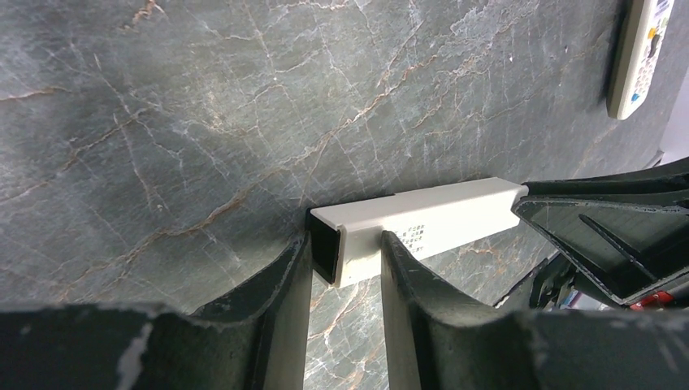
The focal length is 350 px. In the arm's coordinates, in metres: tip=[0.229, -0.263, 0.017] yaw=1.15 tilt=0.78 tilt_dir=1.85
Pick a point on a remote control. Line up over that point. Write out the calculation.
Remote control: pixel (644, 26)
Where the gripper would land: (345, 239)
Error right in the picture ≈ 0.280 m
Error up in the picture ≈ 0.088 m
Picture right, in the arm's axes = (cos(yaw), sin(yaw)) = (cos(1.15), sin(1.15)) = (0.408, 0.913)
Picture up, in the arm's axes = (-sin(yaw), cos(yaw)) = (-0.913, 0.408)
Move = error right × picture right + error up × picture up = 0.280 × (0.408, 0.913) + 0.088 × (-0.913, 0.408) = (0.034, 0.292) m
Goal = tip + move = (0.229, -0.263) + (0.034, 0.292) = (0.263, 0.029) m
Length of the move = √(0.034² + 0.292²) = 0.294 m
Already lined up (within 0.02 m)? 0.294 ≥ 0.02, so no
